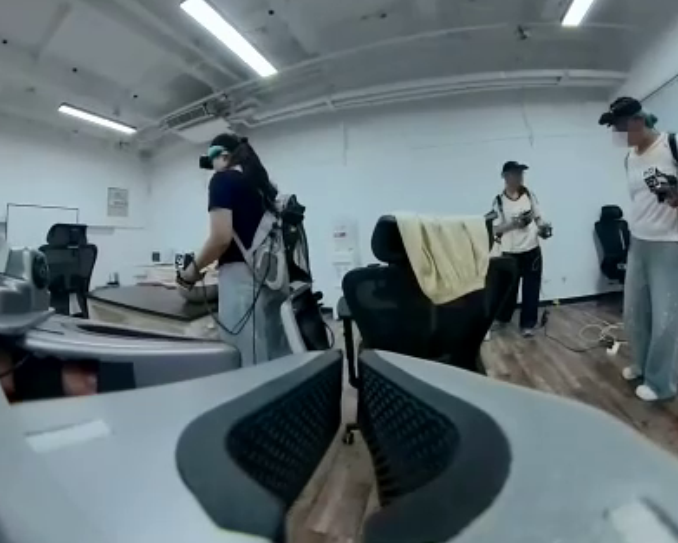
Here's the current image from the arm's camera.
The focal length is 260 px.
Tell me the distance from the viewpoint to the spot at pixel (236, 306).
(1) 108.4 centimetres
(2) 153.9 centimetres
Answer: 1
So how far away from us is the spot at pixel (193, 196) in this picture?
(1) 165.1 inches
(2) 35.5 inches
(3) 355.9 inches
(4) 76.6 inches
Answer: 1
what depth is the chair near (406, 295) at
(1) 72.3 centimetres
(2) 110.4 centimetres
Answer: 1
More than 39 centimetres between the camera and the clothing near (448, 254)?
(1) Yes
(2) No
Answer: 1
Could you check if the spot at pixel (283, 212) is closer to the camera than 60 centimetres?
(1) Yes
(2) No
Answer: 2
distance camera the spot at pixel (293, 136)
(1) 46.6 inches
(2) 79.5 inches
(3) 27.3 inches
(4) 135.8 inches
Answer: 4
